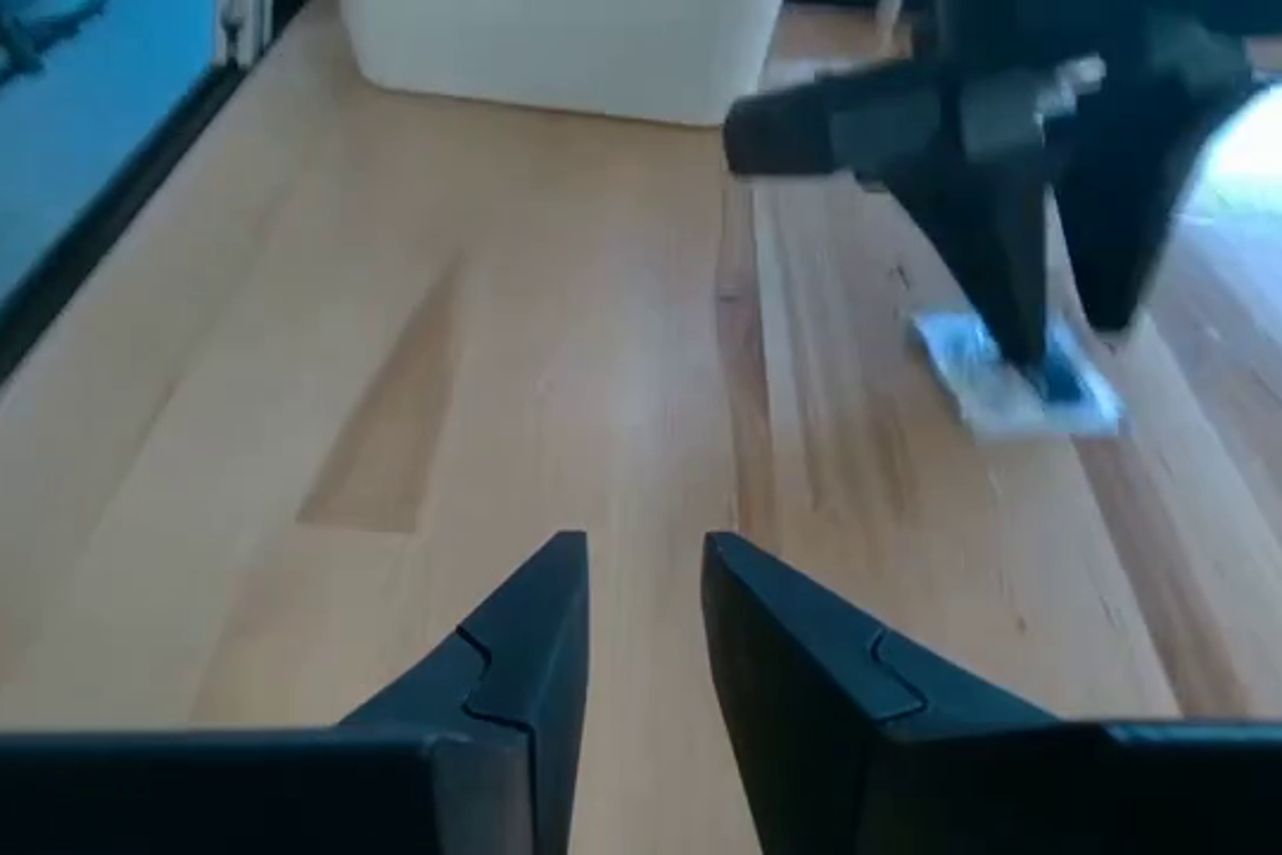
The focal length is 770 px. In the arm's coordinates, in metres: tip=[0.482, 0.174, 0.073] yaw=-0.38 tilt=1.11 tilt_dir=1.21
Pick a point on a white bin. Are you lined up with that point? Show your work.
White bin: pixel (654, 60)
Going straight down, the gripper lands at: (641, 758)
Gap right in the image ~ 0.016 m
Gap up in the image ~ 0.259 m
Image right, in the arm's axes = (cos(yaw), sin(yaw)) = (cos(-0.38), sin(-0.38)) = (0.929, -0.371)
Image up, in the arm's axes = (-sin(yaw), cos(yaw)) = (0.371, 0.929)
Move = gap right * image right + gap up * image up = 0.016 * (0.929, -0.371) + 0.259 * (0.371, 0.929) = (0.111, 0.235) m
Target = tip + move = (0.482, 0.174) + (0.111, 0.235) = (0.593, 0.409) m
Distance to move = sqrt(0.111**2 + 0.235**2) = 0.260 m
Lined up (within 0.02 m)? 0.260 >= 0.02, so no
